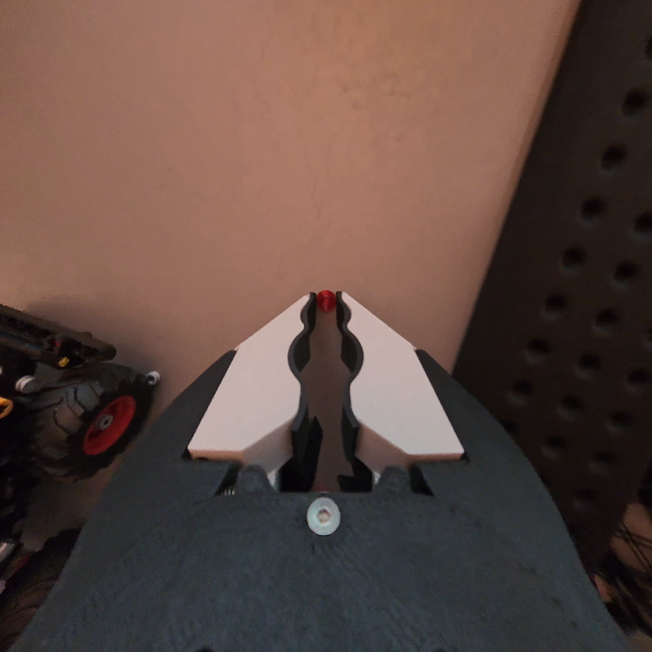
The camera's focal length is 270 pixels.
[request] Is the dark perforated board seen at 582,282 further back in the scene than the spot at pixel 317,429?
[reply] no
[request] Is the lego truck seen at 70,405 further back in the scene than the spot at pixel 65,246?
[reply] no
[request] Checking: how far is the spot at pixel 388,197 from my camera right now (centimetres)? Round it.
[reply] 14 centimetres
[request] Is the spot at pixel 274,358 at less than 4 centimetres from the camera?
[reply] no
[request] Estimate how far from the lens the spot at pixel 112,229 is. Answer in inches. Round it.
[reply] 6 inches
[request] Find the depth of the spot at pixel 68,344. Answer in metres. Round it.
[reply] 0.12 metres
